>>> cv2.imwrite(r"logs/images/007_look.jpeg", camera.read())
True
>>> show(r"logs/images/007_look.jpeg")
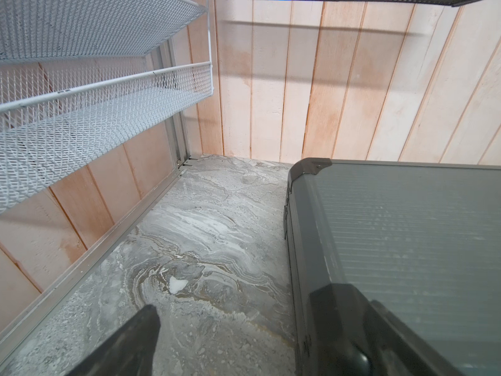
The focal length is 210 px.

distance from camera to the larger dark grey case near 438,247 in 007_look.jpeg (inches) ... 6
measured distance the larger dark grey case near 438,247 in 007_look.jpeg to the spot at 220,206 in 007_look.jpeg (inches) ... 11
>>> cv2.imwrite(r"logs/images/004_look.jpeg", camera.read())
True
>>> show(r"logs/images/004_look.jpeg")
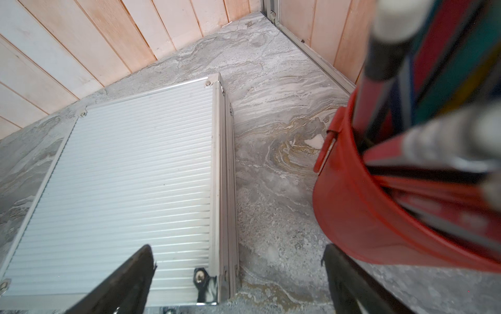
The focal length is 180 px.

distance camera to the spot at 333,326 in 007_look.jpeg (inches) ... 4
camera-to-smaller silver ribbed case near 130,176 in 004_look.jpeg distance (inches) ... 7
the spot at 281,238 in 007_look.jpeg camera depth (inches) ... 11
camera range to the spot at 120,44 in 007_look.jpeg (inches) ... 11
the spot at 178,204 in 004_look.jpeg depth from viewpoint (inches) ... 6
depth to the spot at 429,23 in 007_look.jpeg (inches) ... 12
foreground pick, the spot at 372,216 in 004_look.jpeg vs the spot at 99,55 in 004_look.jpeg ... spot at 372,216 in 004_look.jpeg
